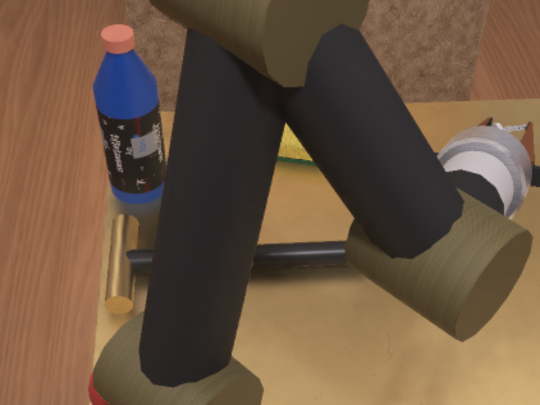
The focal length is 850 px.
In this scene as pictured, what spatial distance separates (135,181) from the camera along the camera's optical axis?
90.9 cm

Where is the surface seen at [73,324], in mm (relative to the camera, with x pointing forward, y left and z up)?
(1793, 411, -256)

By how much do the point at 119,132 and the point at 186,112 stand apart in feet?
1.50

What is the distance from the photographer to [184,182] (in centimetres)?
43.8

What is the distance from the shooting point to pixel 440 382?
76.1 cm

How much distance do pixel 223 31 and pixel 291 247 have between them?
19.04 inches

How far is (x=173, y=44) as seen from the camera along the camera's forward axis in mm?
1387

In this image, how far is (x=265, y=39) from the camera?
0.36m

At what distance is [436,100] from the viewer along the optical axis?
149.9 cm

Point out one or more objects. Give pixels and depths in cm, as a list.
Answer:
- bottle [129, 119]: 85.4 cm

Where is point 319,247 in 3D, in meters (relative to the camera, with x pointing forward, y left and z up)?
(0.850, -0.049, -0.046)

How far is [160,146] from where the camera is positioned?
904mm

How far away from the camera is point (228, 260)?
18.09 inches

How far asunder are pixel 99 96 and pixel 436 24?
72.6 cm

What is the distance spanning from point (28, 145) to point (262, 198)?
1873mm
